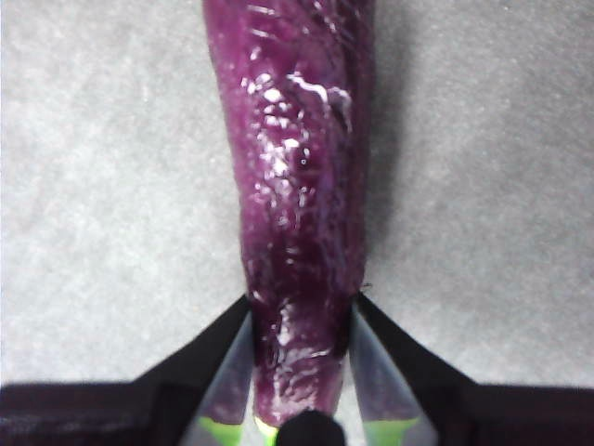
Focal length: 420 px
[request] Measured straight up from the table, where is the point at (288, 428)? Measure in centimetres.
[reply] Relative to the table, the height of the point at (288, 428) is 7.3 cm.
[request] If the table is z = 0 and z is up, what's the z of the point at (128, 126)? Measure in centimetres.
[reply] Relative to the table, the height of the point at (128, 126) is 0.0 cm.
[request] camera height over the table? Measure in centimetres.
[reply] The lens's height over the table is 13.7 cm.
